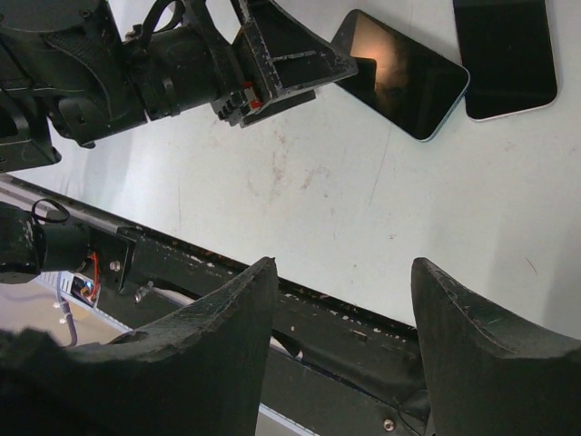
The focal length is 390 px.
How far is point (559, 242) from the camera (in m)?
0.299
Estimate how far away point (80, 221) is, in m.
0.554
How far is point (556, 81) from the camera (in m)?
0.301
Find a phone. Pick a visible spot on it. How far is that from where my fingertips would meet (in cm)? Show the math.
Where the fingertips would meet: pixel (342, 265), depth: about 14.9 cm
Phone: pixel (409, 82), depth: about 35.2 cm
Forward = object depth - fingertip depth = 35.2 - 14.9 = 20.3 cm
Right of the fingertips: about 6.0 cm
Down from the fingertips: about -14.1 cm
Total distance = sqrt(forward^2 + right^2 + down^2) = sqrt(20.3^2 + 6.0^2 + (-14.1)^2) = 25.4 cm
